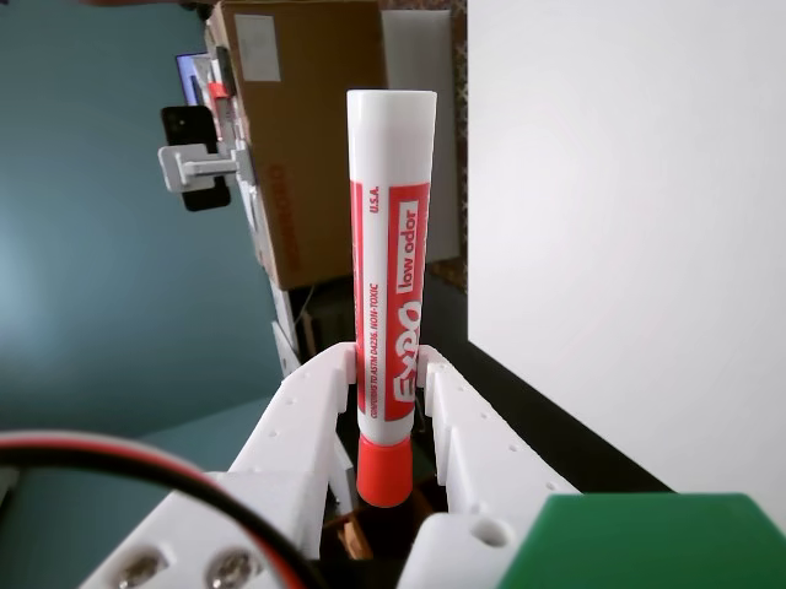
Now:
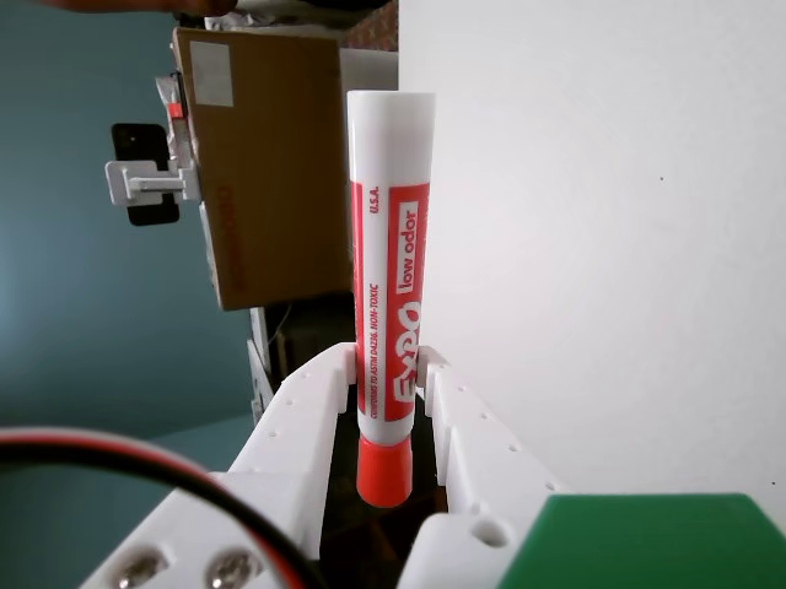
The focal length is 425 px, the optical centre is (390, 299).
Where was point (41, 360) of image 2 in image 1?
[76, 355]
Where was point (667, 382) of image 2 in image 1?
out of view
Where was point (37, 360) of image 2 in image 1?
[73, 355]
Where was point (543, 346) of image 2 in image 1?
[660, 294]
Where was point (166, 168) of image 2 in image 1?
[215, 151]
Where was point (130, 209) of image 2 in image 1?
[185, 194]
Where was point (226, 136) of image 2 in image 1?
[275, 113]
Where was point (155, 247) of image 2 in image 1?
[175, 236]
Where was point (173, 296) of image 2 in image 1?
[198, 283]
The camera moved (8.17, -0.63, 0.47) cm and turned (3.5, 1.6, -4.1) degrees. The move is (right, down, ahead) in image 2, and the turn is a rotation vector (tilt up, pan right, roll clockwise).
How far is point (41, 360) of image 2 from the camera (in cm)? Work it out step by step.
Same point in image 1: (76, 355)
Lens distortion: small
Corrected for the turn = (76, 355) rotated by (-3.5, -1.6, 4.1) degrees = (50, 359)
Parallax in x = 50 - 41 = 9 px, too small to triangulate
Depth: about 318.9 cm
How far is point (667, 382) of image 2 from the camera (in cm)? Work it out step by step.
Same point in image 1: out of view, so can't triangulate
Depth: about 24.5 cm
